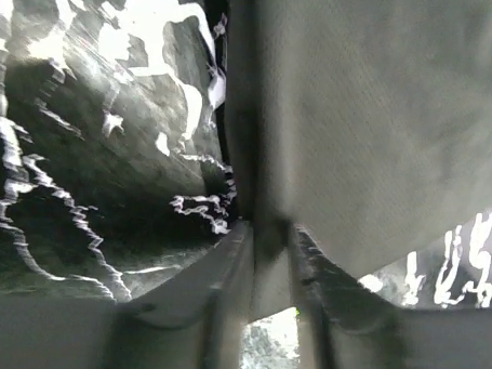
[request] Compute the lateral displacement of the black cloth at pixel (x=401, y=47) from the center of the fingertips.
A. right by 0.055 m
B. left by 0.055 m
[reply] A. right by 0.055 m
[request] How far away along the pointing direction is the black cloth at pixel (x=401, y=47) from the gripper fingertips?
A. 0.074 m
B. 0.256 m
C. 0.138 m
[reply] A. 0.074 m
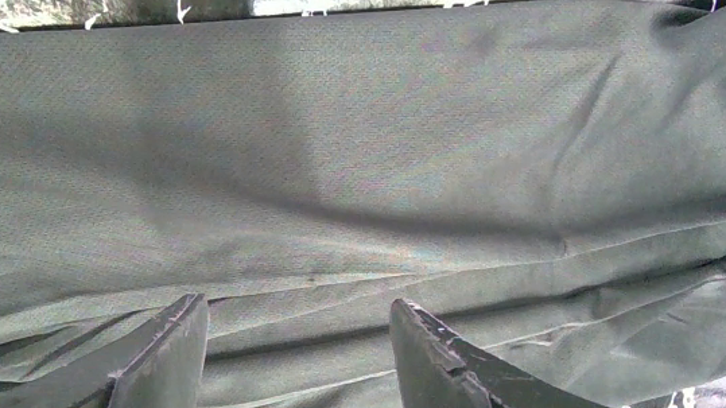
[request] Compute the lateral displacement of the cloth at pixel (x=513, y=168) from the center of the fingertips.
A. right by 0.088 m
B. left by 0.088 m
[reply] A. right by 0.088 m
[request] How far away along the pointing direction is the cloth at pixel (x=513, y=168) from the gripper fingertips?
A. 0.058 m
B. 0.174 m
C. 0.083 m
D. 0.120 m
[reply] C. 0.083 m
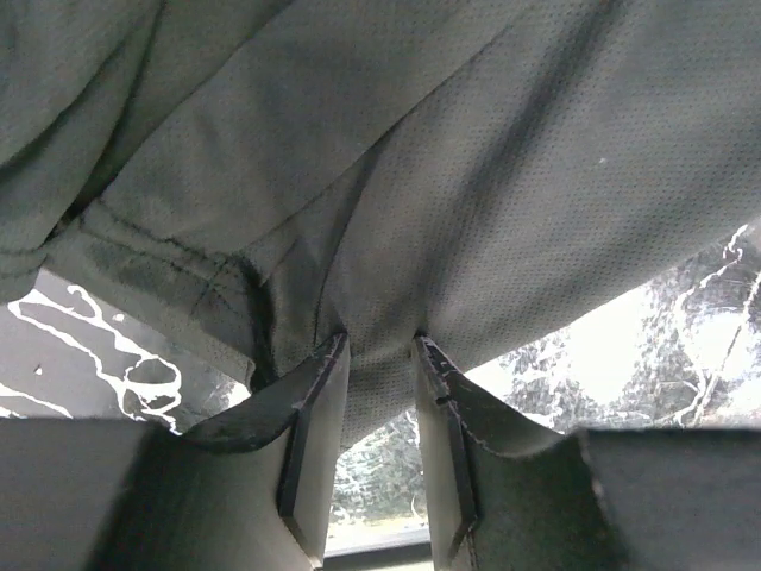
[request] Compute the lateral displacement of the black cloth at pixel (x=460, y=171) from the center of the fingertips.
A. right by 0.021 m
B. left by 0.021 m
[reply] A. right by 0.021 m
[request] How far away along the pointing direction is the black cloth at pixel (x=460, y=171) from the gripper fingertips?
A. 0.015 m
B. 0.063 m
C. 0.031 m
[reply] A. 0.015 m
